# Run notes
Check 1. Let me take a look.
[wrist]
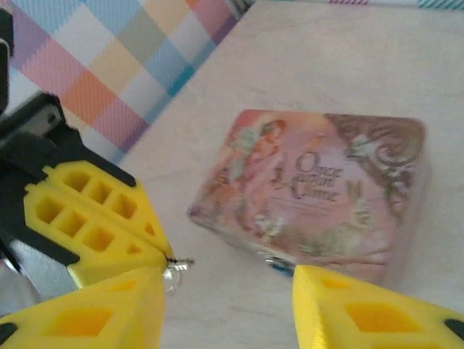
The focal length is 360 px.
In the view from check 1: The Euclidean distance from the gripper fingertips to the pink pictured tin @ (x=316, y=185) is 12.3 inches.
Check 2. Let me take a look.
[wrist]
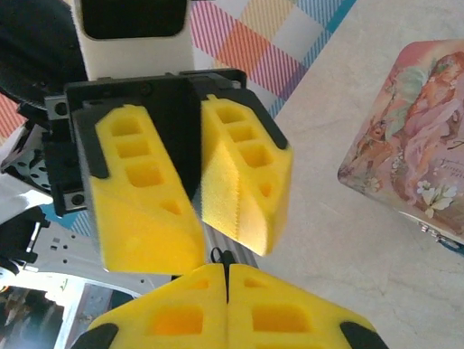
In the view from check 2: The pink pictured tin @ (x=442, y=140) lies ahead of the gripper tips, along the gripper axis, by 8.8 inches.
